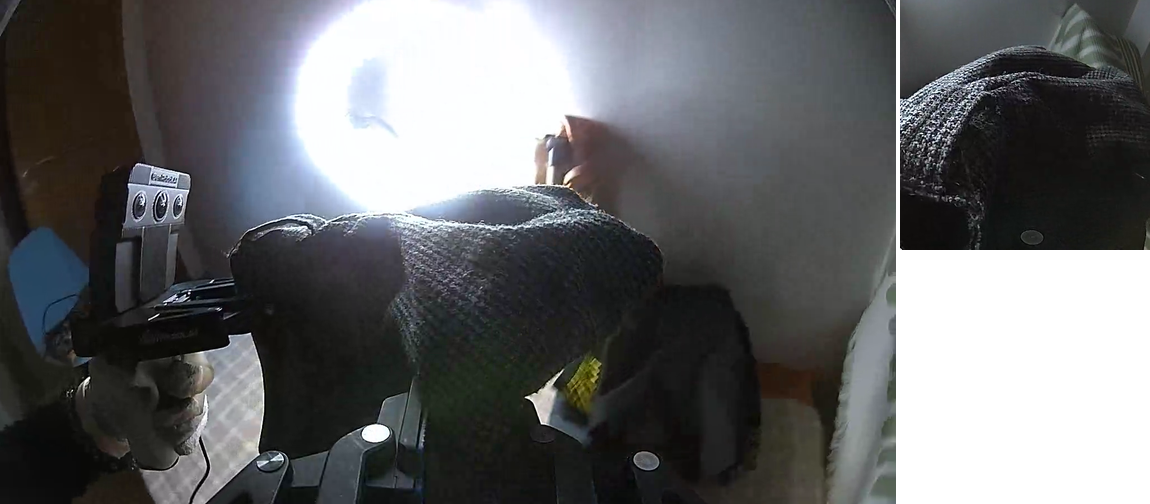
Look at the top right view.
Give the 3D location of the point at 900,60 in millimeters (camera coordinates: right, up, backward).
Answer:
(-201, 106, -443)

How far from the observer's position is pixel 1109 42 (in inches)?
31.08

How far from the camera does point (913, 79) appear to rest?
484mm

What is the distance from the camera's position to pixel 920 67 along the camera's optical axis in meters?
0.48

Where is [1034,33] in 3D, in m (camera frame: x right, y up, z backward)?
(0.027, 0.215, -0.682)

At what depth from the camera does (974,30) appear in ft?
1.75

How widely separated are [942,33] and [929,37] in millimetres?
28

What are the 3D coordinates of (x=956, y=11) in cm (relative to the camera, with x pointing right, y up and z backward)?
(-11.4, 19.7, -47.5)

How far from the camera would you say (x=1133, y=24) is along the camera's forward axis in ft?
3.74

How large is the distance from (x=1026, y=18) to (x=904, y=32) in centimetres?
29.8

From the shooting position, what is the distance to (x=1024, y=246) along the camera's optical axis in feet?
0.28

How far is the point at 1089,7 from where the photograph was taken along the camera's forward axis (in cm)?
82.5

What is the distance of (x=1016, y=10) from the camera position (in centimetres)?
59.0

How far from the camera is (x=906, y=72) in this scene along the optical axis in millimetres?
464
